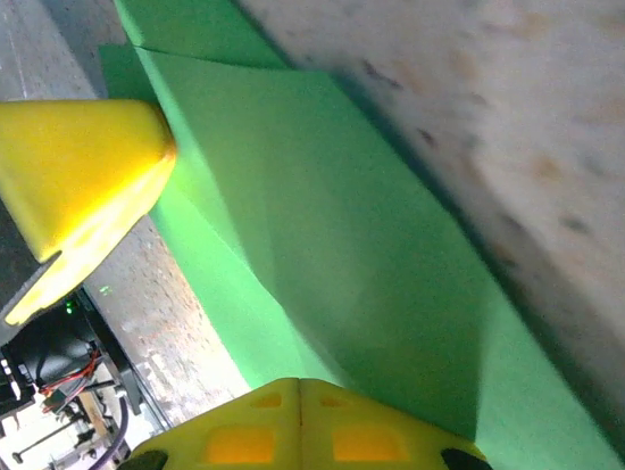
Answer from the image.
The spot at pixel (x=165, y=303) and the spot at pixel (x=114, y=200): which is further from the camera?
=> spot at pixel (x=165, y=303)
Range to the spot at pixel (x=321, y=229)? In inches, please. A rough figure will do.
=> 3
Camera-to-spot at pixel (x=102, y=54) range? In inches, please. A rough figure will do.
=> 5
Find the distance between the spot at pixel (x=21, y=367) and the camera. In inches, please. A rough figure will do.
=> 14
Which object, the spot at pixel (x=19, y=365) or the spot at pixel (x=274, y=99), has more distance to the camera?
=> spot at pixel (x=19, y=365)
